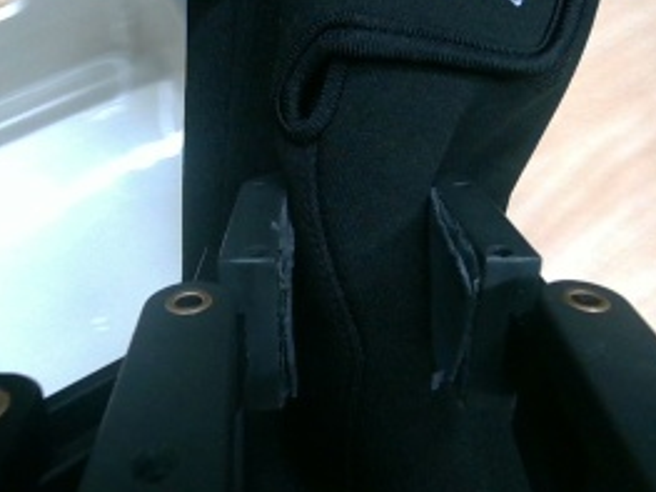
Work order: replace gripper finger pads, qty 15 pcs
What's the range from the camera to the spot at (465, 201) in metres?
0.090 meters.
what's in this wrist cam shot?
A black gripper has its two jaws open over a dark fabric item with stitched edging, with a shiny pale surface on the left and a light wood-toned one on the right.
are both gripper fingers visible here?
Yes, both are in view.
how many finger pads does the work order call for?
The work order calls for 15 pcs.
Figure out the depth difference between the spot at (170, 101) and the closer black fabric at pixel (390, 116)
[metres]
0.200 meters.
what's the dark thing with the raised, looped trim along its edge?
It's a piece of black fabric with stitched edging, though I can't tell exactly what item it is.
